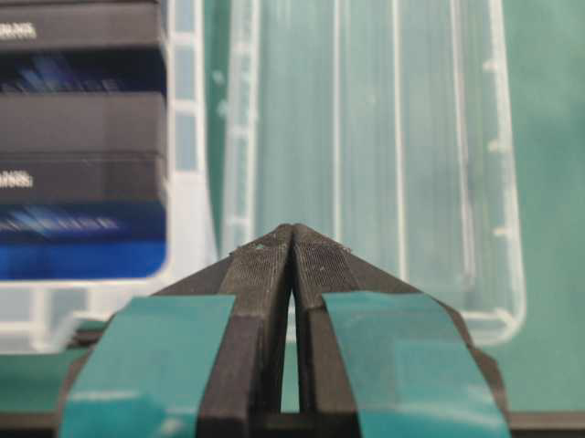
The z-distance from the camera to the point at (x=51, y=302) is 214 mm.
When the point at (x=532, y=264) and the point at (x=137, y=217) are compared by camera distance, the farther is the point at (x=532, y=264).
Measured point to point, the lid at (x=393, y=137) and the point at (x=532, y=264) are 129 mm apart.
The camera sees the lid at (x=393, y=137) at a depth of 410 mm.
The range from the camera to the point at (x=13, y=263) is 345 mm.
